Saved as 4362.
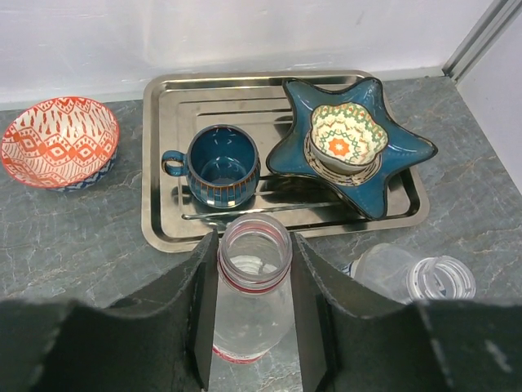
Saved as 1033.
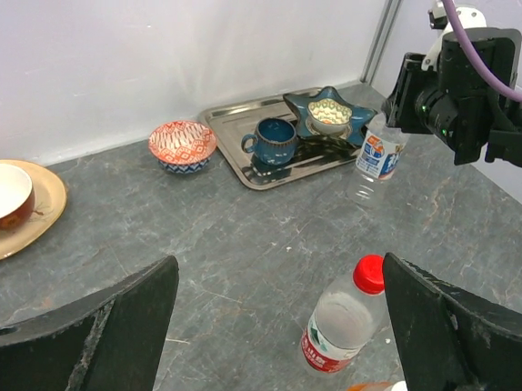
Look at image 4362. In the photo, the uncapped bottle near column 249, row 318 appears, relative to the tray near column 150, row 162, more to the right.
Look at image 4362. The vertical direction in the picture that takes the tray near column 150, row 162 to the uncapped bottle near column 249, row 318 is down.
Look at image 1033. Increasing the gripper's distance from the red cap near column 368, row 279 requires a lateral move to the left.
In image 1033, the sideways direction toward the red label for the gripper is right.
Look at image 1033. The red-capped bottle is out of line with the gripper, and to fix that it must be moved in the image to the left.
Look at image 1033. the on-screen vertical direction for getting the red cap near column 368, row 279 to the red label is down
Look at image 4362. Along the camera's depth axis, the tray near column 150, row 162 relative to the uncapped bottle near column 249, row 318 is farther.
